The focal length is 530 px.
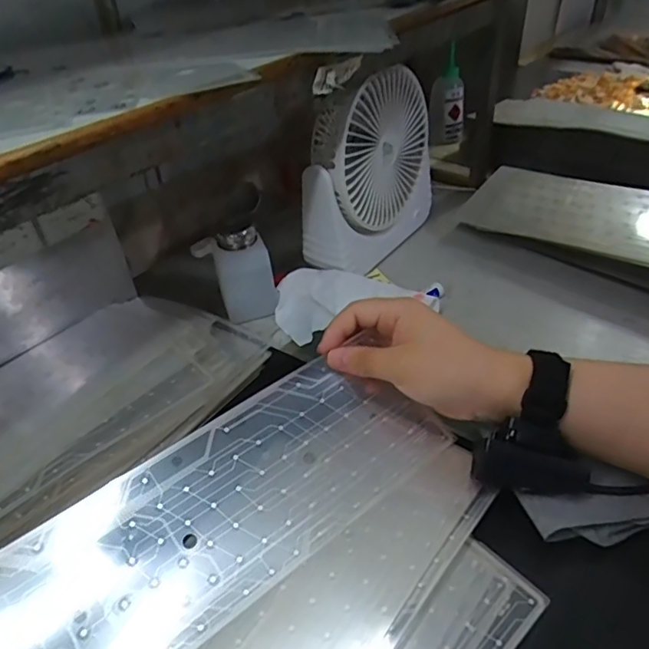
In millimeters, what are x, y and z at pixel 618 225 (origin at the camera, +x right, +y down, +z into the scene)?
(319, -108, 569)

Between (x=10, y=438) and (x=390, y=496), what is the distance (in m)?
0.283

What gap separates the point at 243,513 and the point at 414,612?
0.395ft

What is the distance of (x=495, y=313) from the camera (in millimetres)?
558

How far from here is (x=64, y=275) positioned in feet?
1.592

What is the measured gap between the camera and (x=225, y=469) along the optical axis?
0.357 meters

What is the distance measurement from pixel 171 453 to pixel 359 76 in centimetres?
36.0

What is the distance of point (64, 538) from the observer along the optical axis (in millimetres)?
318

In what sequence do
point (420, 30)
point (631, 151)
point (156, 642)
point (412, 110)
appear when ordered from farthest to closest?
1. point (631, 151)
2. point (412, 110)
3. point (420, 30)
4. point (156, 642)

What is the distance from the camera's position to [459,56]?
0.813m

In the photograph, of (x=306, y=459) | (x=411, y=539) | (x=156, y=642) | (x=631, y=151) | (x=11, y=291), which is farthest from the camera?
(x=631, y=151)

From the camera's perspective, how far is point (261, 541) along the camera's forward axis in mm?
335

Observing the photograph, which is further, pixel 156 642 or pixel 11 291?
pixel 11 291

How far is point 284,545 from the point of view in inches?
13.17

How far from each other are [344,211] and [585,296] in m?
0.270

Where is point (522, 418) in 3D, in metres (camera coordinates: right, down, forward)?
(0.136, 0.065, 0.361)

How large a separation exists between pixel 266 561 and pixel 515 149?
703 mm

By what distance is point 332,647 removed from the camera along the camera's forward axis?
0.971ft

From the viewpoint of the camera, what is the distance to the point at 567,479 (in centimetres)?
34.9

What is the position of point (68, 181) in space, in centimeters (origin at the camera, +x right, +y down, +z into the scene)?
(-14.1, -7.9, 29.0)

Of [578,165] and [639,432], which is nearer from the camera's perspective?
[639,432]

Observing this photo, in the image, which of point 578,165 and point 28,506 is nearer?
point 28,506

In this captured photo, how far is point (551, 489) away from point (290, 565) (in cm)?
18.0
